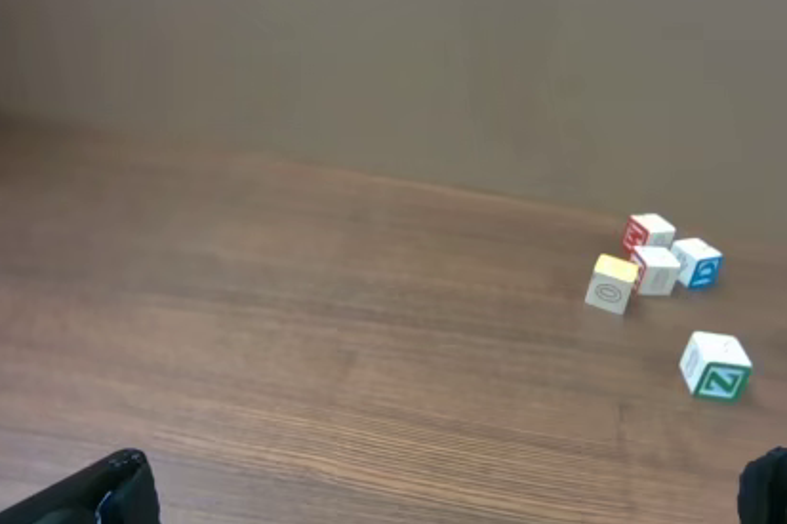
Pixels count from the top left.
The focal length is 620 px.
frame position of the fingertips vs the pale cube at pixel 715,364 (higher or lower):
lower
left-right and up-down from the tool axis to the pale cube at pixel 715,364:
15.7 centimetres right, 15.2 centimetres down
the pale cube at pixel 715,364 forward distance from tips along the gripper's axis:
24.4 centimetres
